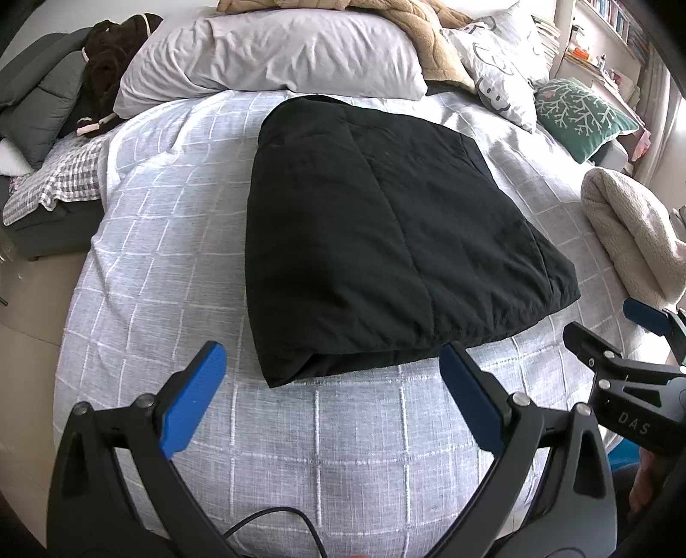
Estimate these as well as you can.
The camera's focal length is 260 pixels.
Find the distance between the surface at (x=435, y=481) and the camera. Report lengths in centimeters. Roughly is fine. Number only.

16

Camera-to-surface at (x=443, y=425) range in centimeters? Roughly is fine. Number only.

18

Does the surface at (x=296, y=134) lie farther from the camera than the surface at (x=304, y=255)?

yes

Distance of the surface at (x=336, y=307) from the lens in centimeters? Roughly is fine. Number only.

15

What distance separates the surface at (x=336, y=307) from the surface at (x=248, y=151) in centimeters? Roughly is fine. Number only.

36

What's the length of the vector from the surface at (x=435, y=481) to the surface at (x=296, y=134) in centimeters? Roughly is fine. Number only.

37

